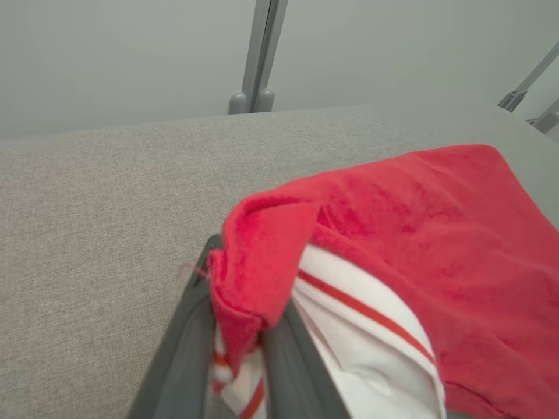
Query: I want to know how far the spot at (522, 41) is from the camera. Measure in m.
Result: That's 0.92 m.
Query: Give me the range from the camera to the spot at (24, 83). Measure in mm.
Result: 400 mm or so.
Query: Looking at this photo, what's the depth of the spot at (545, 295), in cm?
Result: 24 cm, roughly.
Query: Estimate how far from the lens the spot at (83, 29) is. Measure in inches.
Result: The camera is 15 in from the spot at (83, 29).
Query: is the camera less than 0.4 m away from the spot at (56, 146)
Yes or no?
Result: Yes
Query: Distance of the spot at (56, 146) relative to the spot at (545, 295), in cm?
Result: Approximately 45 cm.
